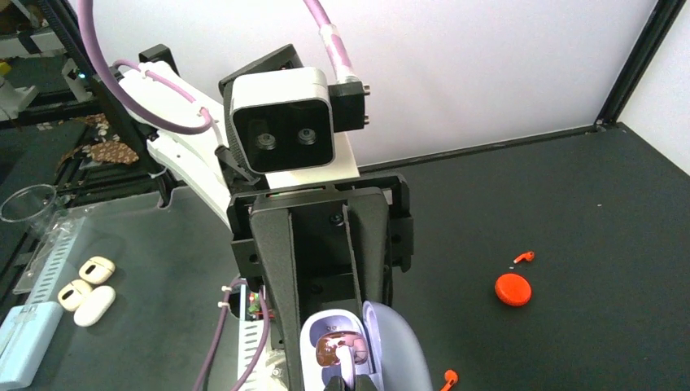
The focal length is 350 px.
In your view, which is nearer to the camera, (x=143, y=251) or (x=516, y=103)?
(x=143, y=251)

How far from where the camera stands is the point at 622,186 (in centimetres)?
66.1

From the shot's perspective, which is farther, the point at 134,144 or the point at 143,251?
the point at 143,251

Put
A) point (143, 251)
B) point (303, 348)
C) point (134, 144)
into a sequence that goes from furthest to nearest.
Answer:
point (143, 251), point (134, 144), point (303, 348)

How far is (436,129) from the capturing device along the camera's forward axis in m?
0.793

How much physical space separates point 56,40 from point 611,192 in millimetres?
1053

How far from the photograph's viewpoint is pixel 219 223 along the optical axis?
684mm

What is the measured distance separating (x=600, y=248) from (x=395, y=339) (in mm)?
606

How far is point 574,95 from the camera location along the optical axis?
789 millimetres

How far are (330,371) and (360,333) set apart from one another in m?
0.018

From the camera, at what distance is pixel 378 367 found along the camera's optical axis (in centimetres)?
12.1

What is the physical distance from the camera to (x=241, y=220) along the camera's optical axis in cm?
19.6

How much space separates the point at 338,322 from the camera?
0.143 m

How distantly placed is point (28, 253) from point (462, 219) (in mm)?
830

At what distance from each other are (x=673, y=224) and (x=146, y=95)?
2.684 ft

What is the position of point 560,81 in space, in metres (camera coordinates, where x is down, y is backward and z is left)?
(-0.247, -0.753, -0.473)

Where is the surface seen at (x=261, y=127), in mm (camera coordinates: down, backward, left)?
(-29, -150, 34)

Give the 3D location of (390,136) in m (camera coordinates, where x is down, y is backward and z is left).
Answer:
(-0.134, -0.787, -0.111)

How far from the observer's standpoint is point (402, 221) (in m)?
0.199

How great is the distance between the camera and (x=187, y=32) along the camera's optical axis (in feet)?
1.861

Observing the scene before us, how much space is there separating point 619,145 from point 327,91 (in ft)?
2.761

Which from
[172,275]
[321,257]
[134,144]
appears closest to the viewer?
[321,257]

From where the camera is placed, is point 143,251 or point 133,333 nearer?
point 133,333
